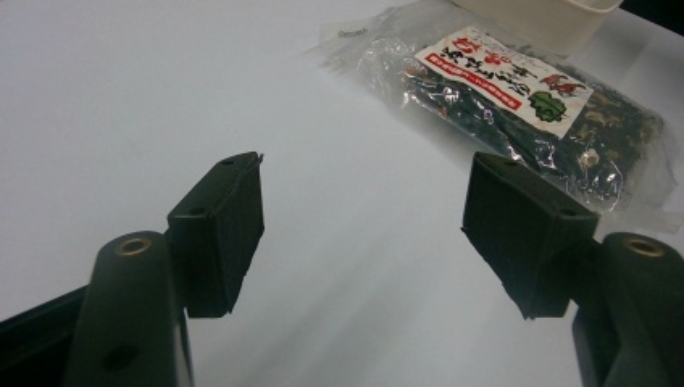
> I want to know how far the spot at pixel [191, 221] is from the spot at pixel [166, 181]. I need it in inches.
5.6
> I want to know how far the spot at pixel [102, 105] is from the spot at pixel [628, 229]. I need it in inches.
13.9
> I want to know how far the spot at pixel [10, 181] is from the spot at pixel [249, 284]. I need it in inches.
5.5
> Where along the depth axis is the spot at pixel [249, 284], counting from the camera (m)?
0.171
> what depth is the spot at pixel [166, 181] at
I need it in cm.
19.7
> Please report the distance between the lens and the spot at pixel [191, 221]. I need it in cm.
7.3
